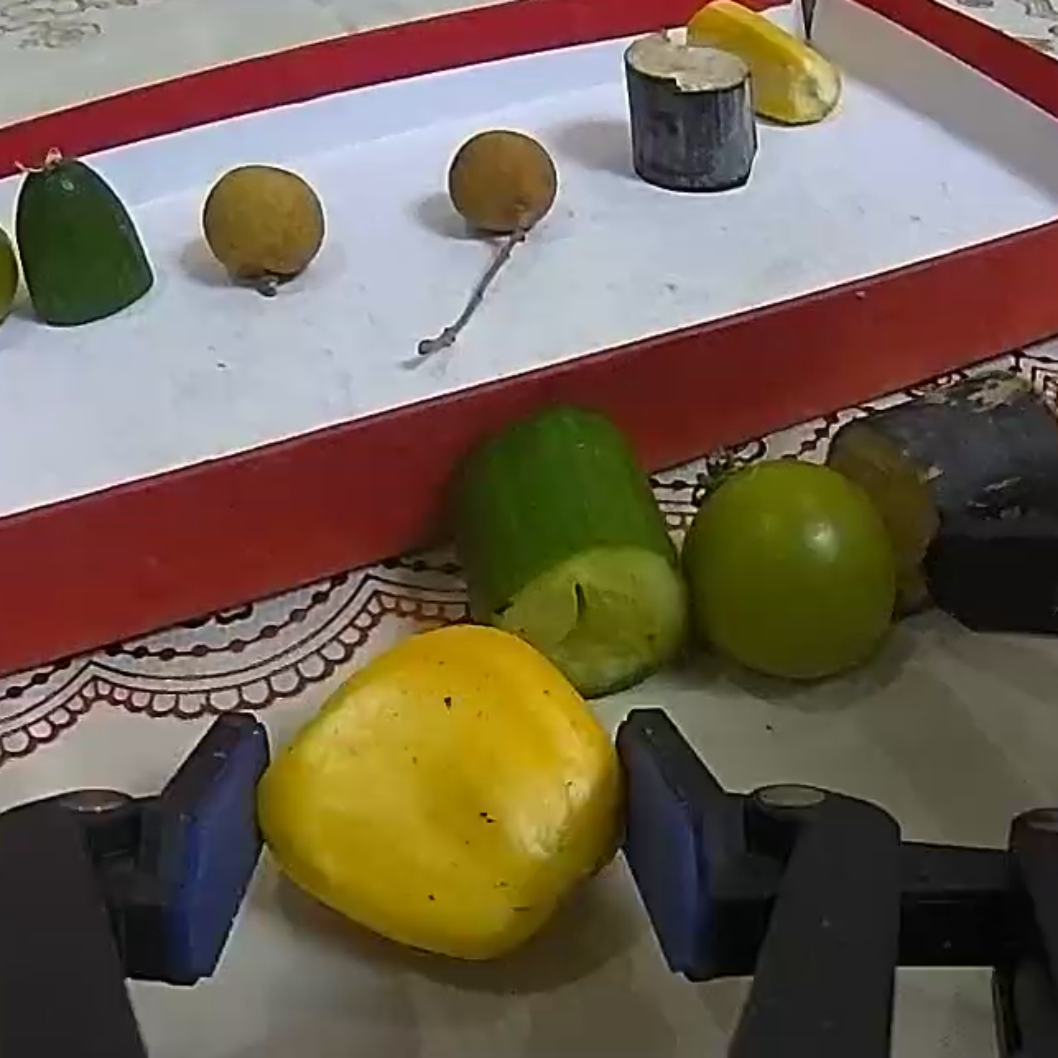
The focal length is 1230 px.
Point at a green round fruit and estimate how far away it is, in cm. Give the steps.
Location: (793, 573)
Endpoints: (766, 462), (815, 679)
Span in the image = √((815 − 766)² + (679 − 462)²) = 222 px
Real span ≈ 3.5 cm
Distance from the camera = focal length × real span / span in the image = 1230 × 3.5 / 222 = 19.4 cm
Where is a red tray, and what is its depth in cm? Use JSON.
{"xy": [171, 543], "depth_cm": 20.4}
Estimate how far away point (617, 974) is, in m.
0.155
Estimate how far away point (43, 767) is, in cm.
19.3
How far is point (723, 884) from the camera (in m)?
0.098
